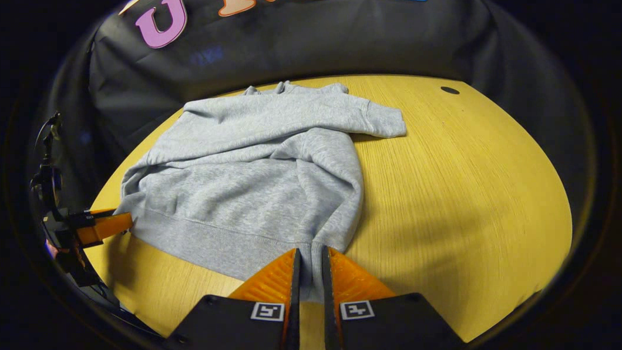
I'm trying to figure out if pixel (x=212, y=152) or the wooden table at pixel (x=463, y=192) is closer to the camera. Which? The wooden table at pixel (x=463, y=192)
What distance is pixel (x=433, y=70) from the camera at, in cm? 44 centimetres
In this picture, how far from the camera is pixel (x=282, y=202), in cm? 19 centimetres
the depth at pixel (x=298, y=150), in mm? 227 millimetres
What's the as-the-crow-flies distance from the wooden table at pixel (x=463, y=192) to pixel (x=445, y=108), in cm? 24 centimetres
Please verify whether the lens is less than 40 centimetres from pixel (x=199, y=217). Yes
